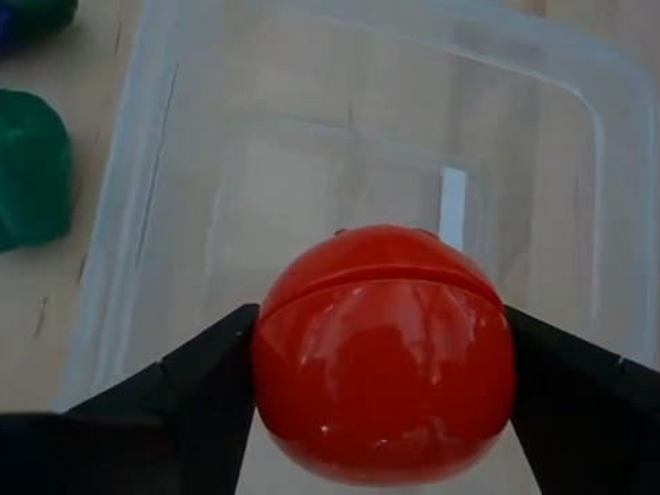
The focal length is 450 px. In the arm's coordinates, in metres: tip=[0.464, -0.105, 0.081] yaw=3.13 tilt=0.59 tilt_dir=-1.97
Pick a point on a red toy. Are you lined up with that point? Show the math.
Red toy: at (382, 349)
Going straight down, the gripper lands at: (376, 329)
Offset right in the image ≈ -0.008 m
Offset up in the image ≈ -0.005 m
Image right, in the arm's axes = (cos(yaw), sin(yaw)) = (cos(3.13), sin(3.13)) = (-1.000, 0.012)
Image up, in the arm's axes = (-sin(yaw), cos(yaw)) = (-0.012, -1.000)
Move = offset right × image right + offset up × image up = -0.008 × (-1.000, 0.012) + (-0.005) × (-0.012, -1.000) = (0.008, 0.005) m
New position = tip + move = (0.464, -0.105) + (0.008, 0.005) = (0.472, -0.100) m
Length of the move = √(0.008² + 0.005²) = 0.009 m
Lined up (within 0.02 m)? 0.009 < 0.02, so yes
